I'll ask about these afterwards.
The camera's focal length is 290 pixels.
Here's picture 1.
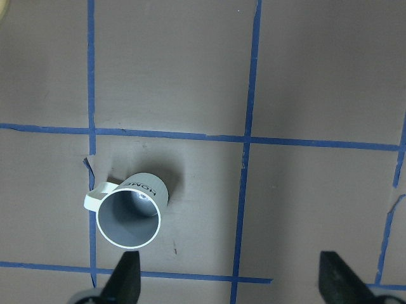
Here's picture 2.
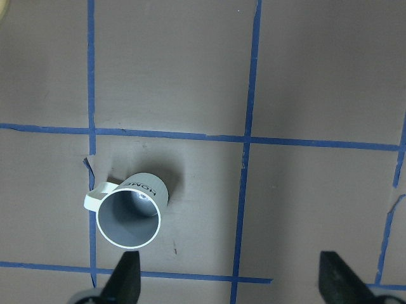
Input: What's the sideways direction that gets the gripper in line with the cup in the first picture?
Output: left
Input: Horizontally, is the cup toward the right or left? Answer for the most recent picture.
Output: left
